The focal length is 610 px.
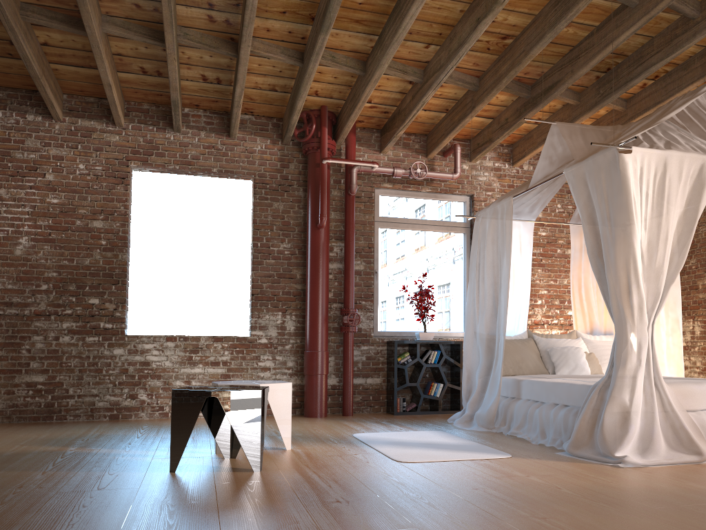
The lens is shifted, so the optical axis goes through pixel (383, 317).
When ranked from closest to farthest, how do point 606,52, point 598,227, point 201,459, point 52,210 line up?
point 201,459 < point 598,227 < point 606,52 < point 52,210

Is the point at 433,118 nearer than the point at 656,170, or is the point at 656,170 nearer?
the point at 656,170

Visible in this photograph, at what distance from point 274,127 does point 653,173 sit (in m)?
4.33

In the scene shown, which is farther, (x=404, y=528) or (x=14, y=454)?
(x=14, y=454)

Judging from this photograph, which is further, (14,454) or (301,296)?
(301,296)

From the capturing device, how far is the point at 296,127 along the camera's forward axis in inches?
268

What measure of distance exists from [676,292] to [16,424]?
6556mm

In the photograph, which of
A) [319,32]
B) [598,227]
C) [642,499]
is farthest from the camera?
[319,32]

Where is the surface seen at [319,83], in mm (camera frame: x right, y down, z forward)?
(-656, -2365, 6158)

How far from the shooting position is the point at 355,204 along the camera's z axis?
23.5ft

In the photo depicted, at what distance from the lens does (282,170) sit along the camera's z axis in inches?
273

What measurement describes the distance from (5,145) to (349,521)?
18.9ft

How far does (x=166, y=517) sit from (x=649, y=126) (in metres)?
3.85

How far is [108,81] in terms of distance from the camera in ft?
18.1

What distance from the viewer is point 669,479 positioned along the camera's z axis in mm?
3434

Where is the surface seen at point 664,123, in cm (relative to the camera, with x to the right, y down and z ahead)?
(234, -162, 507)

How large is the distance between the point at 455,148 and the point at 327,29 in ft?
9.04

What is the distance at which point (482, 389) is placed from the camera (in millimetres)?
5767

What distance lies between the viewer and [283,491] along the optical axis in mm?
3111

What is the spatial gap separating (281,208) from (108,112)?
2.05m

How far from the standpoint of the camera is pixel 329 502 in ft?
9.47

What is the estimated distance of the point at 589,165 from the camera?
4.36 metres

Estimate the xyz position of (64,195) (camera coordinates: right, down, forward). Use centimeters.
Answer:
(-329, -126, 627)
